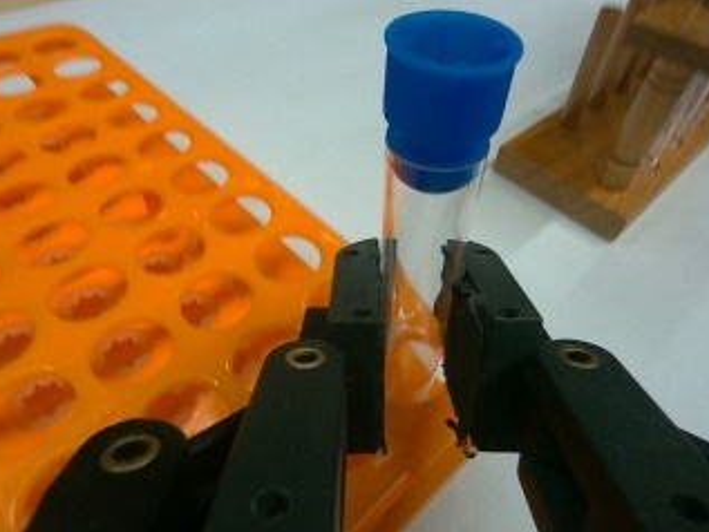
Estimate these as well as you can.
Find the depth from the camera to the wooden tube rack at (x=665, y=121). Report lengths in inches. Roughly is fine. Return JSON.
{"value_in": 7}
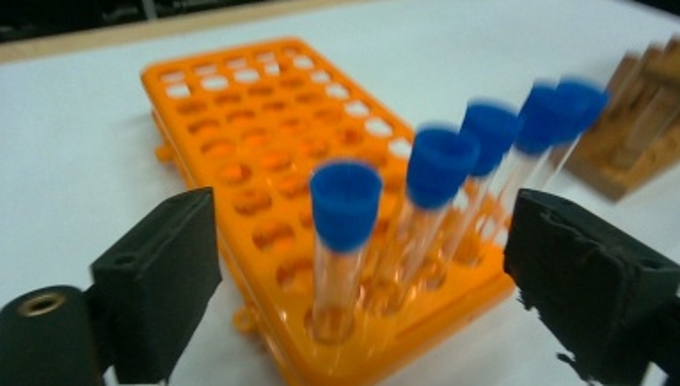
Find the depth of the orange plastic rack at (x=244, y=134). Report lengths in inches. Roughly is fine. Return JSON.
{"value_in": 8}
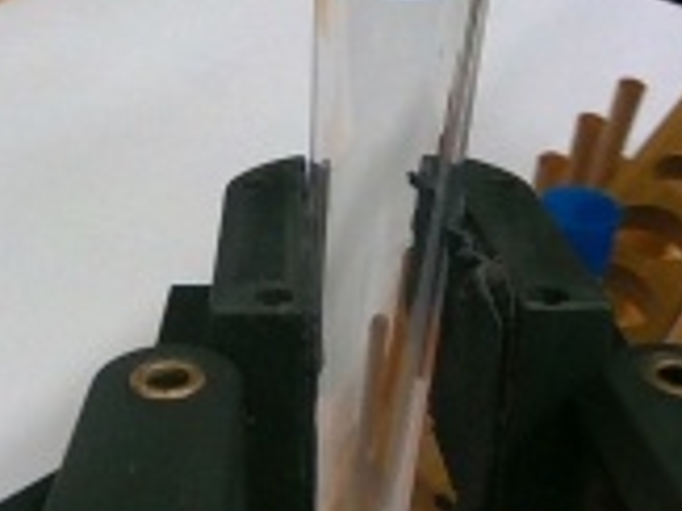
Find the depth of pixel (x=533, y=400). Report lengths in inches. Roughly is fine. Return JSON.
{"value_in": 3}
